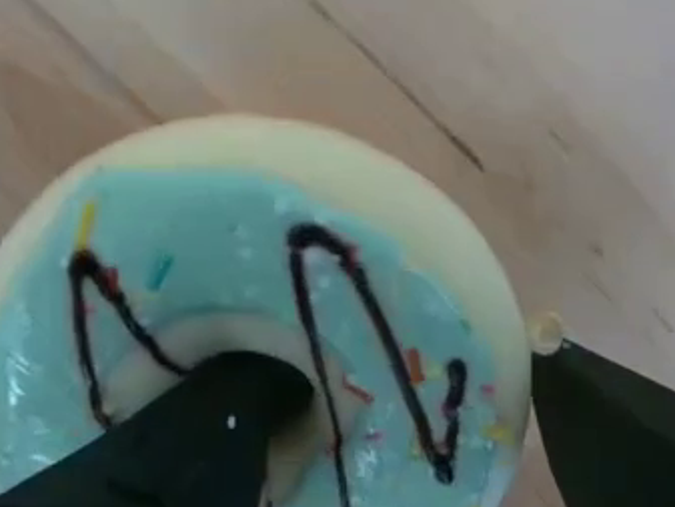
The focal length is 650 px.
Question: The point at (585, 31) closer than 14cm to the lens? Answer yes or no.
Answer: yes

Question: Tell me how far into the scene the point at (103, 277) sits, measured from the camera. In centimetres, please.
Answer: The camera is 8.2cm from the point at (103, 277).

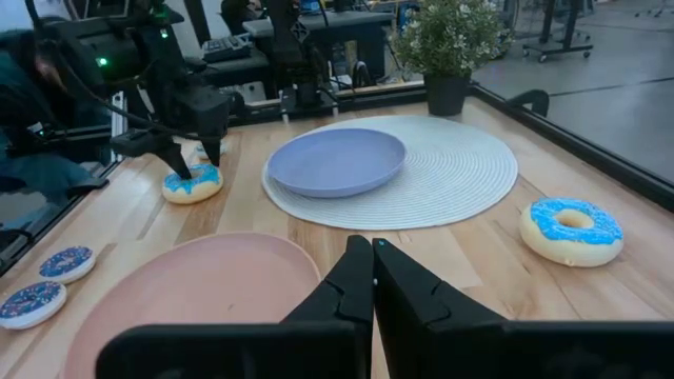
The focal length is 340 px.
Question: The point at (41, 216) closer than 30cm to the lens? Answer yes or no.
Answer: no

Question: Tell me how far into the scene the point at (562, 147) sits, measured from the camera. In centimetres, please.
Answer: The camera is 49.5cm from the point at (562, 147).

